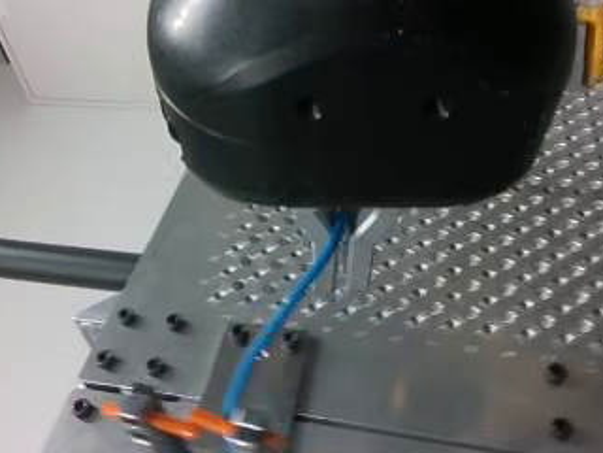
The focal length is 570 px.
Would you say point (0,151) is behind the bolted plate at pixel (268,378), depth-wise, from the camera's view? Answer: Yes.
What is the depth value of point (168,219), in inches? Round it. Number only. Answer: 16
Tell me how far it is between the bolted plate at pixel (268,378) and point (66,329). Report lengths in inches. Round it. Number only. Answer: 42
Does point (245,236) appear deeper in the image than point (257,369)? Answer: Yes.
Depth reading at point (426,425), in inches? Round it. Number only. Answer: 11
